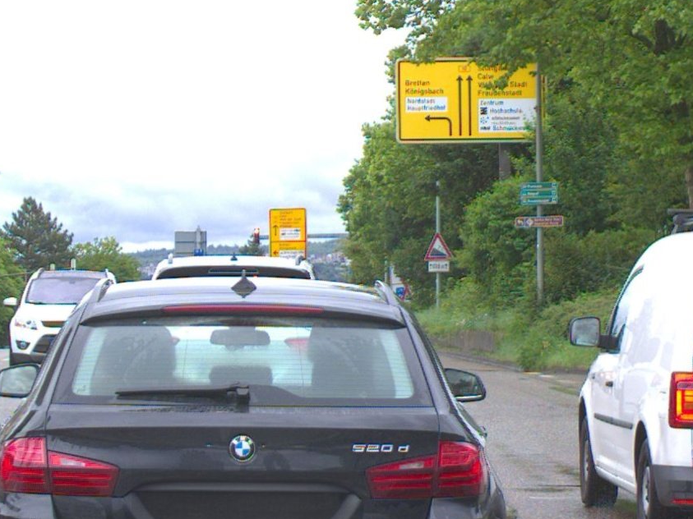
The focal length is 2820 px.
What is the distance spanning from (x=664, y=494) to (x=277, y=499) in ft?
24.4

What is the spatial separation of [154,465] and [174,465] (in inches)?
2.5

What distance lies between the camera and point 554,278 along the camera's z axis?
190 ft

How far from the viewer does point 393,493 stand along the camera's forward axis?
8827 millimetres

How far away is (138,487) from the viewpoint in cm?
883

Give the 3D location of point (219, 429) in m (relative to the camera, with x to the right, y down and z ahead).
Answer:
(-0.40, 0.53, 8.84)

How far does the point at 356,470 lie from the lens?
8.79 metres

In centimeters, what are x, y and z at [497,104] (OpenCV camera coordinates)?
(362, -369, 6747)

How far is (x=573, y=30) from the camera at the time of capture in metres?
54.1

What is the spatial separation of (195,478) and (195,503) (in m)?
0.08

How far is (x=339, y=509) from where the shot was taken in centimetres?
888

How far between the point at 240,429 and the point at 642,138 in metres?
54.1

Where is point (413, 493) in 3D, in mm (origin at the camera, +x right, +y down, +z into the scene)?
(208, 734, 8868)

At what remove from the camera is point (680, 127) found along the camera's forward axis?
5227 cm

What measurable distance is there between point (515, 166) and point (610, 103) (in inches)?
289

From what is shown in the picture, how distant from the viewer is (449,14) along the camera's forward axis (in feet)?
185

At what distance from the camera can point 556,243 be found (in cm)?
6308

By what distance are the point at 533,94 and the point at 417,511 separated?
59005 mm
